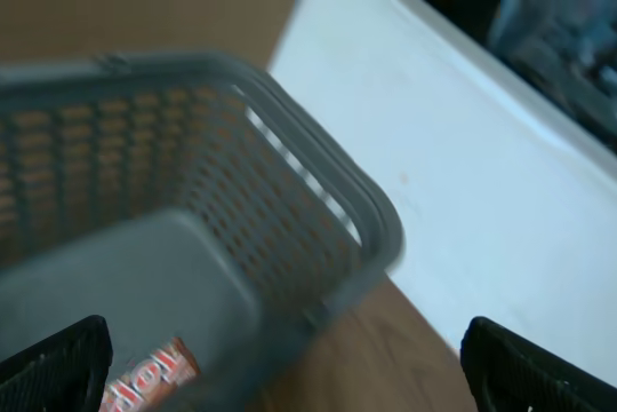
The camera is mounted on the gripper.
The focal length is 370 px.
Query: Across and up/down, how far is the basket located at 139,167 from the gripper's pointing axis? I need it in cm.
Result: 17.6 left / 8.5 down
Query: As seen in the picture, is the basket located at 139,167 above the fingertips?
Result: Yes
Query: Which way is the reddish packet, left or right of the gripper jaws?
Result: left
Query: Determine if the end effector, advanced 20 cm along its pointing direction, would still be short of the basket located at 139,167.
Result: Yes
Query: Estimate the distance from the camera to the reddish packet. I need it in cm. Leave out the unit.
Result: 38.2
